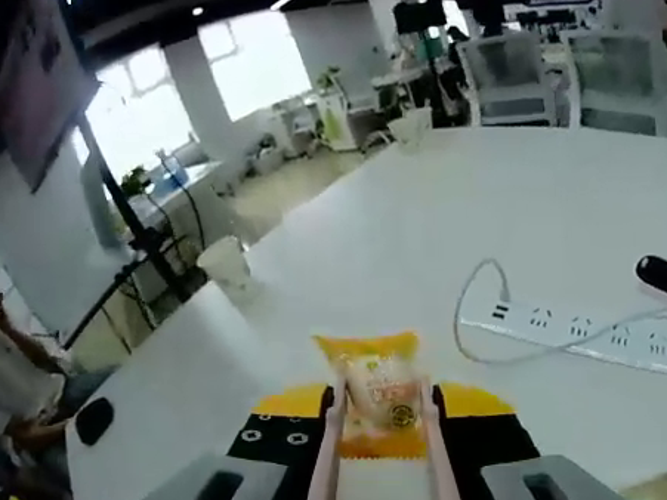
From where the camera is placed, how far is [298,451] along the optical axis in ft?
0.217

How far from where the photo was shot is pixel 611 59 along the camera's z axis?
0.703 metres

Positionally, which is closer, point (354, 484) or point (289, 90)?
point (354, 484)

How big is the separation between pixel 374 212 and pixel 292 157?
427.1cm

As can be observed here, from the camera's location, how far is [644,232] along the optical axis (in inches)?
9.70

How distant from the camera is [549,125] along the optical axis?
1295 mm

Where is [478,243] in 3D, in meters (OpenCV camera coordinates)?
(0.187, -0.008, 0.376)

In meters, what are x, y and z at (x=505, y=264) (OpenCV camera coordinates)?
(0.199, 0.018, 0.327)

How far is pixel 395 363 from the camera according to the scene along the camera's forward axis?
129 mm

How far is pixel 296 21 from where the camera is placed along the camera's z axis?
4482 millimetres

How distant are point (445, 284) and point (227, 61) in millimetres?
5087

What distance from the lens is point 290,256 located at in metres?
0.540

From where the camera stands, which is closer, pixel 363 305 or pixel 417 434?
pixel 417 434

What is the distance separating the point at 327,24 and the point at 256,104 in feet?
7.206

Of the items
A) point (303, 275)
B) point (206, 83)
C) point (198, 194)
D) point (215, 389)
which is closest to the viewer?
point (215, 389)

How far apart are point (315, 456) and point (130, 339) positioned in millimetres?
2387

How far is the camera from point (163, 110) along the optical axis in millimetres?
3673

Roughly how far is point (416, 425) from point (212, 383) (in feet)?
1.062

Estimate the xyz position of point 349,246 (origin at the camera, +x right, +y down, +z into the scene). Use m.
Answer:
(0.025, -0.006, 0.492)

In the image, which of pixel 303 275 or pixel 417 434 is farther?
pixel 303 275

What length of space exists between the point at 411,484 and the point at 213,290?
18.53 inches

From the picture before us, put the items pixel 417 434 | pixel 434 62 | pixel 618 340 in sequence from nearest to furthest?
pixel 417 434, pixel 618 340, pixel 434 62

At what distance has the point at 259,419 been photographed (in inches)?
3.18
